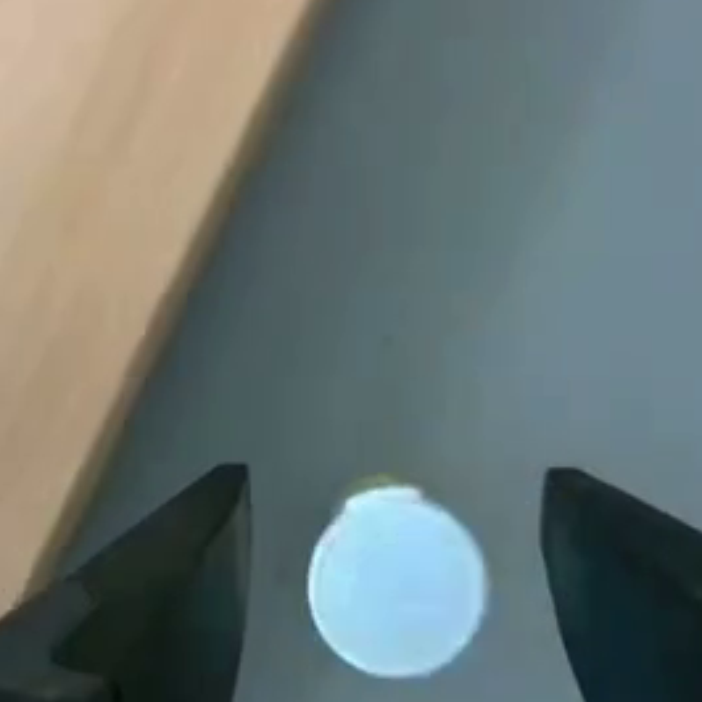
To grasp the small white-capped bottle, what opening width is needed? -> 2.5 cm.
Looking at this photo, what's the depth of the small white-capped bottle? -> 11.5 cm.
